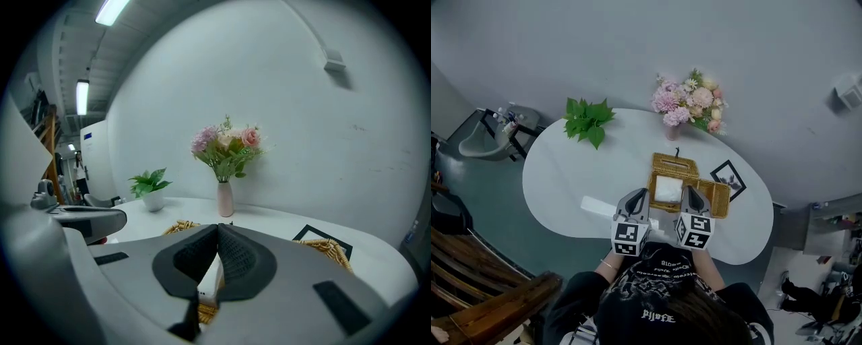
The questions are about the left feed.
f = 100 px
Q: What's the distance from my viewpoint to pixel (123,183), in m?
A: 1.141 metres.
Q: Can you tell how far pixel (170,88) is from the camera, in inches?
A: 18.4 inches.
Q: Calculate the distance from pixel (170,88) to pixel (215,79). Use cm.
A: 30.3 centimetres.
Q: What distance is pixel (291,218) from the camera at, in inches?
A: 11.7 inches.
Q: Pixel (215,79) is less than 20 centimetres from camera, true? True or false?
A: False.
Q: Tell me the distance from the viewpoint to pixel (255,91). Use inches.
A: 12.1 inches.
